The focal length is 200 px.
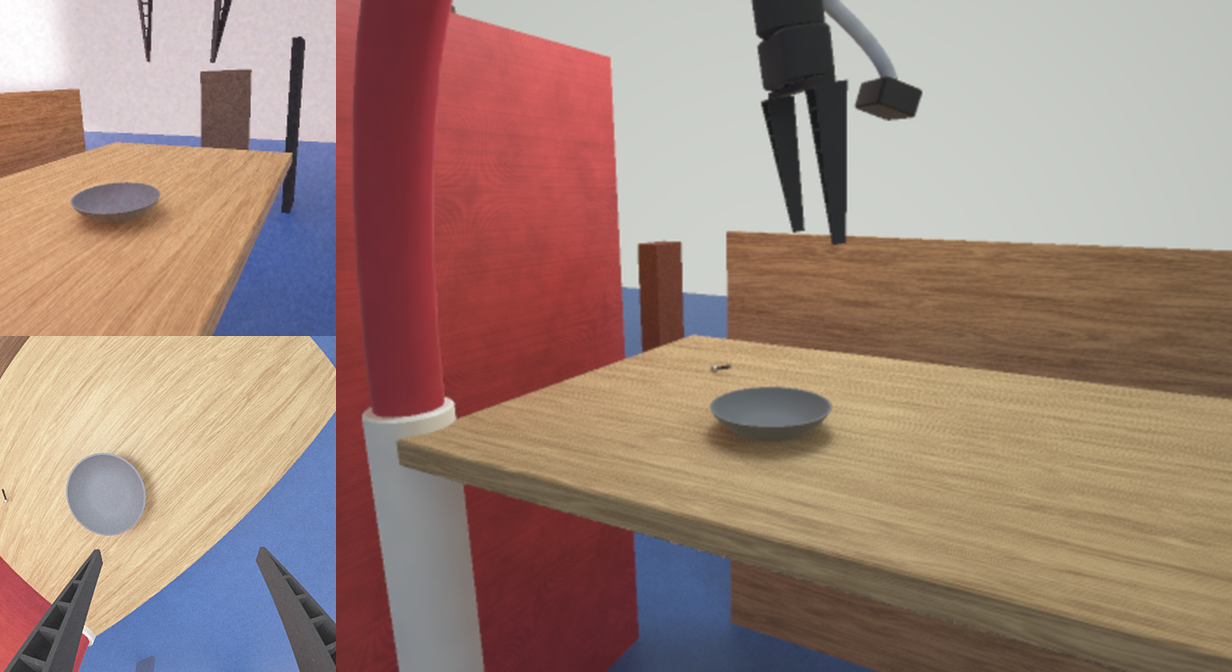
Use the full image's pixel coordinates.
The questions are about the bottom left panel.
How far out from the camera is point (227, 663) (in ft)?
4.853

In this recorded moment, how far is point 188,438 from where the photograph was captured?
1.011 ft

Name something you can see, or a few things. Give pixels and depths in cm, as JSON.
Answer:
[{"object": "bowl", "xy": [106, 494], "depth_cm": 33.1}, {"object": "bolt", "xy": [4, 496], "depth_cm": 33.2}]

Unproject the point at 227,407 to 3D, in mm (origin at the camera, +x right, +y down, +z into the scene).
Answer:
(97, -156, 292)

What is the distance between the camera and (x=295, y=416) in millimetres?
290

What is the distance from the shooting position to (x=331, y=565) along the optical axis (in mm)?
1177

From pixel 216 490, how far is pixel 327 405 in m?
0.292

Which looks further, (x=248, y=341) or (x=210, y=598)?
(x=210, y=598)

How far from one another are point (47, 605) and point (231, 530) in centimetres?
97.0

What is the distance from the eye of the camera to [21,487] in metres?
0.335

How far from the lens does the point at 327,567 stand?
118.0 centimetres

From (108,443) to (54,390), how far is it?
0.490 feet

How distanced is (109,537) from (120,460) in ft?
0.478

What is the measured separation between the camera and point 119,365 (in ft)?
0.905

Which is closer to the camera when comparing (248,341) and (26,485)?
(248,341)

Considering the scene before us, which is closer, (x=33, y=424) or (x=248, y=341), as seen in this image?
(x=248, y=341)

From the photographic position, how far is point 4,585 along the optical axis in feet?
1.519

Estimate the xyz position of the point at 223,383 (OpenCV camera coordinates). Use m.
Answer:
(0.091, -0.196, 0.282)
